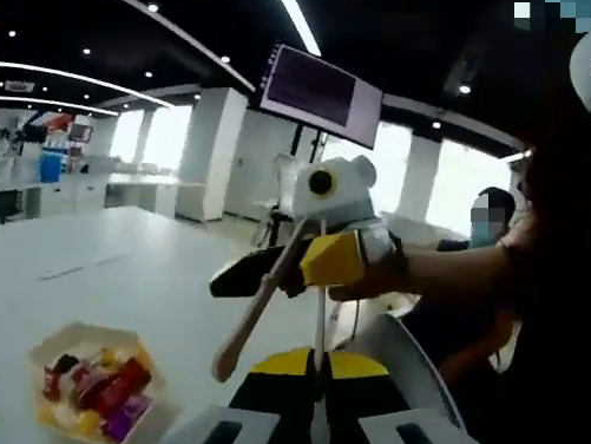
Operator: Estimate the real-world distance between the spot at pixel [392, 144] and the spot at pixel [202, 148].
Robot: About 3.34 m.
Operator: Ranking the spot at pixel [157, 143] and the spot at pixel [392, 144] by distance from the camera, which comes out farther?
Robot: The spot at pixel [157, 143].
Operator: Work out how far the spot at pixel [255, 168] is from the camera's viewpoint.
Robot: About 5.05 m.
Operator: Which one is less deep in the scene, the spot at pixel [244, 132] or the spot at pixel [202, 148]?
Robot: The spot at pixel [202, 148].
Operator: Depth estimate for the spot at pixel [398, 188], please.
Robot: About 4.04 m.
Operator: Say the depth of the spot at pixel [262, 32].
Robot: About 2.58 m.
